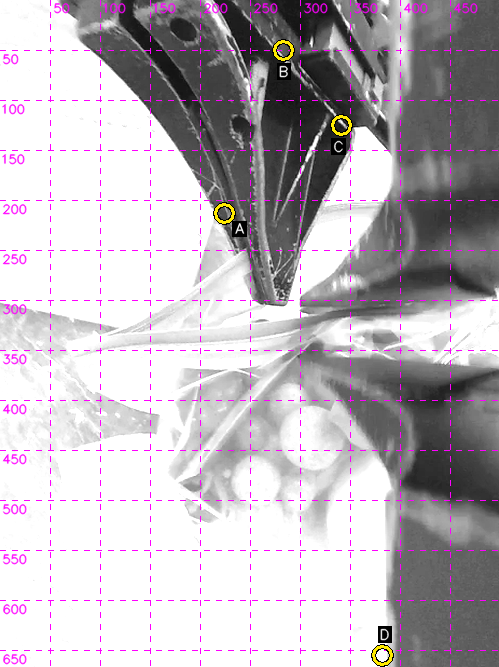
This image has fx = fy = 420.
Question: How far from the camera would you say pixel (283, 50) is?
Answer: 4.9 in

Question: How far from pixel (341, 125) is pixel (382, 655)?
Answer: 10.9 in

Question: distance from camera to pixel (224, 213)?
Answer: 6.5 in

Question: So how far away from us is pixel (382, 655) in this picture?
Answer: 9.3 in

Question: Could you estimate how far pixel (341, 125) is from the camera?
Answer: 6.5 in

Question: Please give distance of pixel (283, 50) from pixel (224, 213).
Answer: 2.3 in

